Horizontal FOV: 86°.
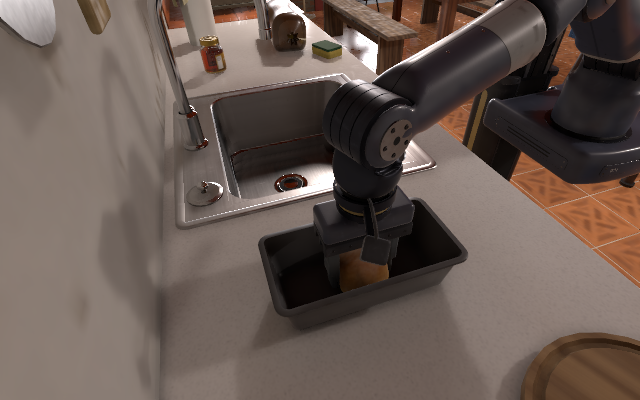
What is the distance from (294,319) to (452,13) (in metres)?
3.052

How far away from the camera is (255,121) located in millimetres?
1036

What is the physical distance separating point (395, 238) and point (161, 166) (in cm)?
50.5

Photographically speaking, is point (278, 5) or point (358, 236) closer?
point (358, 236)

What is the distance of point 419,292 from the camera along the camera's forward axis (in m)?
0.474

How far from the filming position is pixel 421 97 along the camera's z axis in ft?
1.016

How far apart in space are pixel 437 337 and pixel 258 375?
0.220 m

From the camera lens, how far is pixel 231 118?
1.007 meters

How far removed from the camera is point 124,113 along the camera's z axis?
0.527 meters

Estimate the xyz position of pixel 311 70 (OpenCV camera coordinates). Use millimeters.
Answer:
(-27, -412, 1100)

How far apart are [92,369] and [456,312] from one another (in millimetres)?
397

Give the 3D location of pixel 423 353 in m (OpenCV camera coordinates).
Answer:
(0.123, 0.182, 0.411)

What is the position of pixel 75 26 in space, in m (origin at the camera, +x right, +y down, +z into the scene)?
(-0.290, -0.206, 0.410)

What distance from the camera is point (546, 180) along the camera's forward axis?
6.777 ft

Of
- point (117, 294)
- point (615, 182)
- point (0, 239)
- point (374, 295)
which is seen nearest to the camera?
point (0, 239)

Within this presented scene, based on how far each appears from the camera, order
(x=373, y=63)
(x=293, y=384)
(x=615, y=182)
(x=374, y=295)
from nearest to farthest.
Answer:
(x=293, y=384) → (x=374, y=295) → (x=615, y=182) → (x=373, y=63)

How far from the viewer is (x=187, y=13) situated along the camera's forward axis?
1261mm

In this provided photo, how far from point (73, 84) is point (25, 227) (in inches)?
8.05

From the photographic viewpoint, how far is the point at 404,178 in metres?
0.665

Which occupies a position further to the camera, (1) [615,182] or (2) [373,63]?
(2) [373,63]

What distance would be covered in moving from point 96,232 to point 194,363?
19.4 cm

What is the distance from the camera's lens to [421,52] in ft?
1.114

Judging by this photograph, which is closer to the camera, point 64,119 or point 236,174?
point 64,119
